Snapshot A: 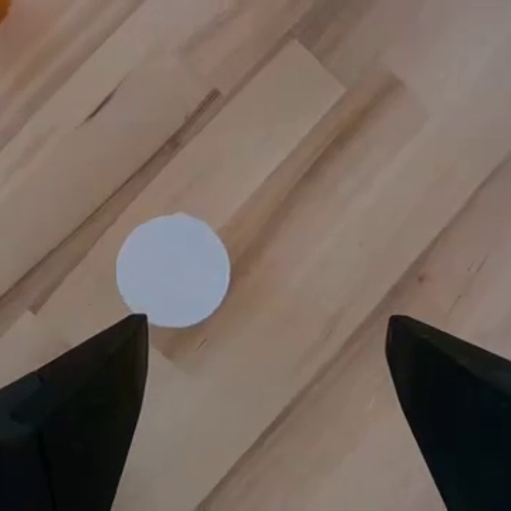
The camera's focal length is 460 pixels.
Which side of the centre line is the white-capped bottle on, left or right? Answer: left
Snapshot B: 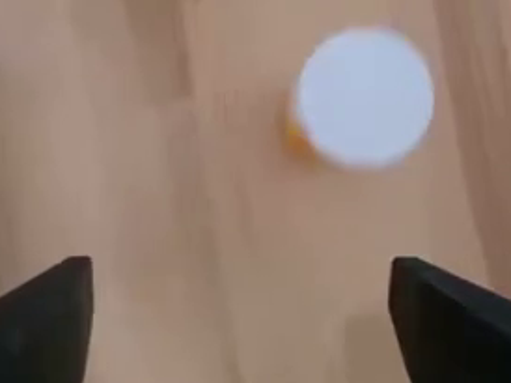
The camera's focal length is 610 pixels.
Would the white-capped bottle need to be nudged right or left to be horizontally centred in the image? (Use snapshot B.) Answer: left
